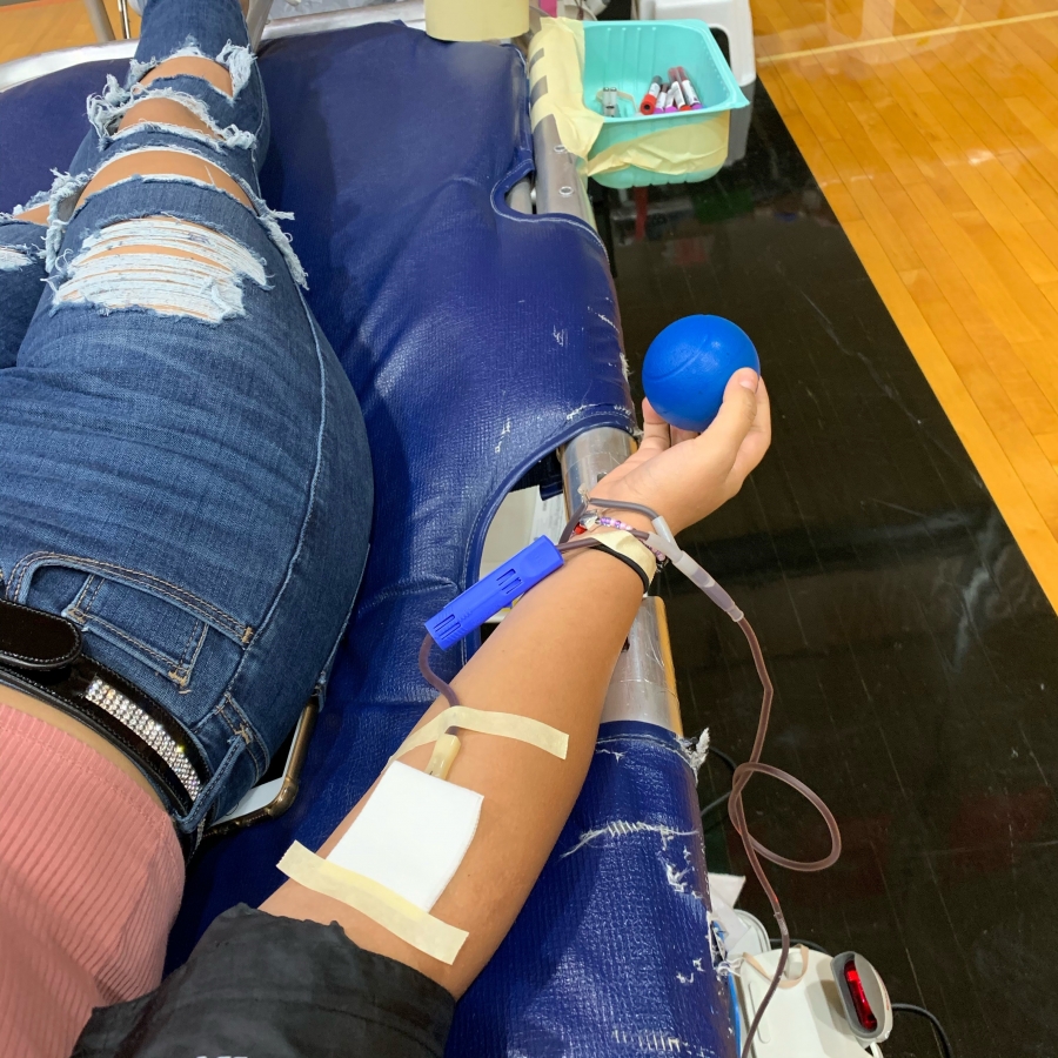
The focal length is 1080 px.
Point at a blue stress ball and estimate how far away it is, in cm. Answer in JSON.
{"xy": [695, 368], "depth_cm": 61.4}
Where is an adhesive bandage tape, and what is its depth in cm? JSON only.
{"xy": [375, 903], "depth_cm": 43.7}
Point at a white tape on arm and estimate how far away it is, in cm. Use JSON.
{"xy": [489, 727], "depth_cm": 48.2}
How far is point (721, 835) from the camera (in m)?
0.900
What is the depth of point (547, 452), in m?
0.678
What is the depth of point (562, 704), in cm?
50.0
